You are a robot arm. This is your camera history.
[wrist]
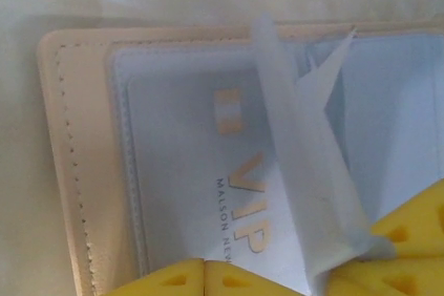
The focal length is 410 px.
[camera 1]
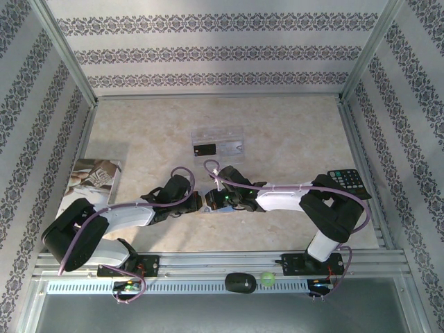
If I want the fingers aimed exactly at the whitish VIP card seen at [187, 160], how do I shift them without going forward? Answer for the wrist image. Left: 4 millimetres / up: 19 millimetres
